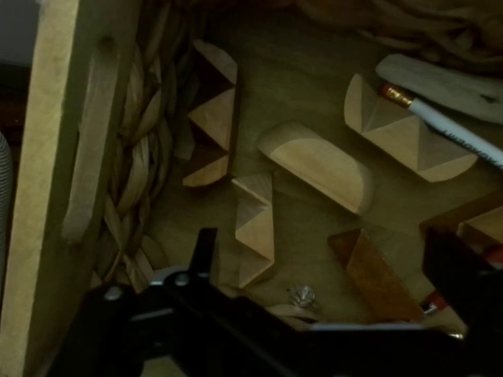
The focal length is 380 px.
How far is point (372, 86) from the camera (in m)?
0.207
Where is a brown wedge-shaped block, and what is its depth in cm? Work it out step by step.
Position in the image: (377, 278)
Endpoints: (357, 290), (390, 266)
Apparent span = √((390 - 357)² + (290 - 266)²) = 41 px
True span ≈ 2.2 cm
Depth = focal length · true span / apparent span = 380 · 2.2 / 41 = 20.4 cm
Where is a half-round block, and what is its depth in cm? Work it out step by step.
Position in the image: (317, 167)
Endpoints: (268, 130), (371, 197)
Apparent span = √((371 - 268)² + (197 - 130)²) = 123 px
True span ≈ 6.5 cm
Depth = focal length · true span / apparent span = 380 · 6.5 / 123 = 20.1 cm
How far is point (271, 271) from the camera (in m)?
0.236
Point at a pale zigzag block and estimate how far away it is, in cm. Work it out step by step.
Position in the image: (257, 231)
Endpoints: (251, 174), (258, 276)
Apparent span = √((258 - 251)² + (276 - 174)²) = 102 px
True span ≈ 5.9 cm
Depth = focal length · true span / apparent span = 380 · 5.9 / 102 = 22.0 cm
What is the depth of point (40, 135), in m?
0.116
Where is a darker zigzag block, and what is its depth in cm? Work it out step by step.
Position in the image: (220, 120)
Endpoints: (207, 183), (218, 48)
Apparent span = √((218 - 207)² + (183 - 48)²) = 135 px
True span ≈ 6.9 cm
Depth = focal length · true span / apparent span = 380 · 6.9 / 135 = 19.4 cm
